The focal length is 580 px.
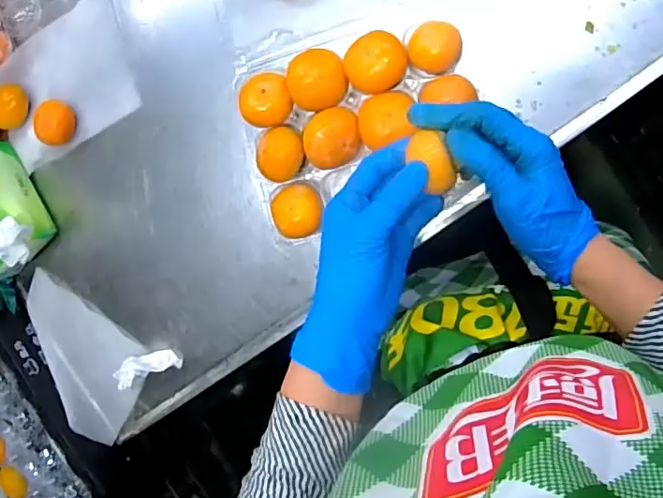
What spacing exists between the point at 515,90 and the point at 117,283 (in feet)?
1.565

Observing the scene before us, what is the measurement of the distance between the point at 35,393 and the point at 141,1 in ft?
1.577

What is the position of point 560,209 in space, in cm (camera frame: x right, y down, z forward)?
(14.1, -2.3, 33.5)

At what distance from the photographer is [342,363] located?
383 mm

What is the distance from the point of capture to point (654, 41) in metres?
0.446

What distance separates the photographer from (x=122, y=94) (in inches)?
23.19

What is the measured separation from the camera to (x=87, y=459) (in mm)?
646

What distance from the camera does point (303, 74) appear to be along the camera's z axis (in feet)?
1.601

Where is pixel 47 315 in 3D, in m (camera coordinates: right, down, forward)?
(-0.366, 0.089, 0.669)

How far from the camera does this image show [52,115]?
1.901ft

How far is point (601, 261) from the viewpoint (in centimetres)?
34.1

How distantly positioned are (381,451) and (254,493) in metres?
0.119

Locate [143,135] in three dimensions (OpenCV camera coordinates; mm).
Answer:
(-207, -119, 593)

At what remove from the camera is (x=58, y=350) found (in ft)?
2.186

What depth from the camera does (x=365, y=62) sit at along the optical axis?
0.473 meters

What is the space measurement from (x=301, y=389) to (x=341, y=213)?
123 millimetres
